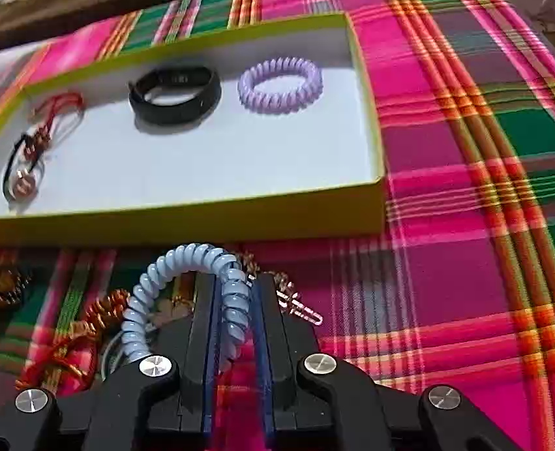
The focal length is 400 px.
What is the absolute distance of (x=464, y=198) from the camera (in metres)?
0.172

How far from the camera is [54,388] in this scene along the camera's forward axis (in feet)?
0.500

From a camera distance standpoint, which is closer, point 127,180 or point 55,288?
point 55,288

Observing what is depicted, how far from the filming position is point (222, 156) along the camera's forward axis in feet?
0.713

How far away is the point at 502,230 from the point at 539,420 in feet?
0.273

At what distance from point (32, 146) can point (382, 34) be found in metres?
0.274

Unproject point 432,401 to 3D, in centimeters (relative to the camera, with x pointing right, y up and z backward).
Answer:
(3.0, -3.4, -6.9)

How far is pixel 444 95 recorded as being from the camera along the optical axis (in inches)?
8.40

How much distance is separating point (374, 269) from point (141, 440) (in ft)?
0.401

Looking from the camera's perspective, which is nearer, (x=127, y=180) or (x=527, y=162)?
(x=527, y=162)

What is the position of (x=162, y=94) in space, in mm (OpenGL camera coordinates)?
(-82, 94, -269)

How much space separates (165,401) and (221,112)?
0.200 m

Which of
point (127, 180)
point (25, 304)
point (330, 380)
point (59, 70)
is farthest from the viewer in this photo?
point (59, 70)

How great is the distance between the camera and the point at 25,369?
0.160 metres

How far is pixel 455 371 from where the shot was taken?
0.428ft

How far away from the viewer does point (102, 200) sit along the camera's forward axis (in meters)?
0.216

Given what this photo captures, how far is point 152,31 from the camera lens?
1.154ft

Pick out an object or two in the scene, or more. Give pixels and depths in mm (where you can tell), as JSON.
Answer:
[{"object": "yellow-green box", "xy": [170, 225], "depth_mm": 174}, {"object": "red cord charm", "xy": [40, 147]}, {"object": "lilac coil tie", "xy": [281, 87]}, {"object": "pale blue coil hair tie", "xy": [184, 290]}, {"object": "black band", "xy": [177, 94]}]
